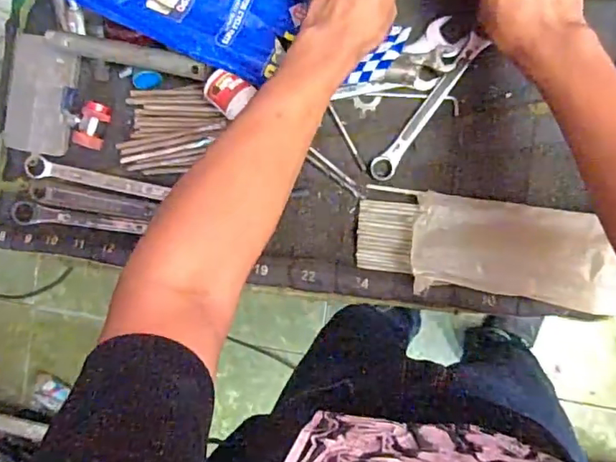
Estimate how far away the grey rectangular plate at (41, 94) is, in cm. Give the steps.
Edges: (44, 36), (27, 153)
Physical size ≈ 13.0 cm
Size in pixels = sqrt((44 - 27)^2 + (153 - 36)^2) = 118 px
Focal length ≈ 530 px
Distance from the camera = focal length * physical size / size in pixels = 530 * 13.0 / 118 = 58.4 cm
